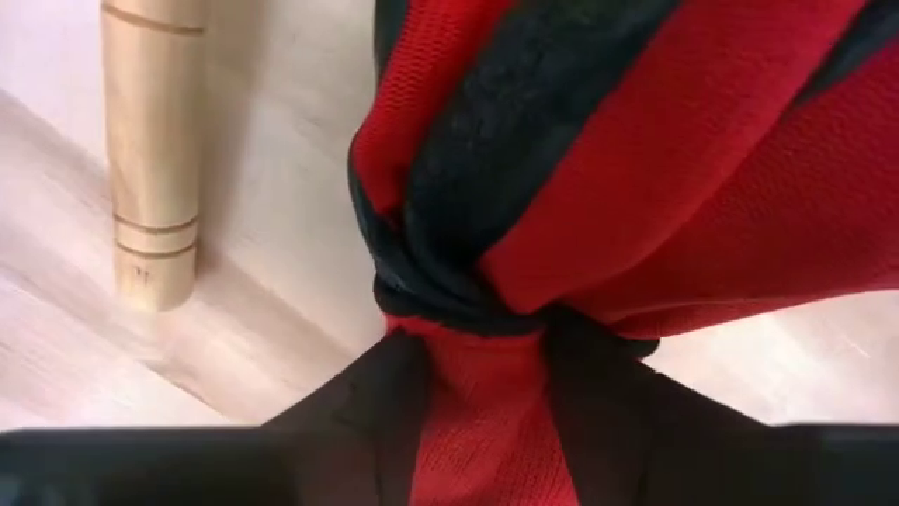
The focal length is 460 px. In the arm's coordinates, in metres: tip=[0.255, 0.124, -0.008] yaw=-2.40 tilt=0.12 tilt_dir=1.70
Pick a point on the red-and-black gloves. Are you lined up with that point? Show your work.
Red-and-black gloves: pixel (590, 155)
Where the gripper would land: (490, 332)
Offset right in the image ≈ 0.015 m
Offset up in the image ≈ 0.046 m
Image right, in the arm's axes = (cos(yaw), sin(yaw)) = (cos(-2.40), sin(-2.40)) = (-0.737, -0.675)
Image up, in the arm's axes = (-sin(yaw), cos(yaw)) = (0.675, -0.737)
Move = offset right * image right + offset up * image up = 0.015 * (-0.737, -0.675) + 0.046 * (0.675, -0.737) = (0.020, -0.044) m
Goal = tip + move = (0.255, 0.124) + (0.020, -0.044) = (0.275, 0.080) m
Distance to move = sqrt(0.020^2 + (-0.044)^2) = 0.048 m
Lined up (within 0.02 m)? 0.048 >= 0.02, so no
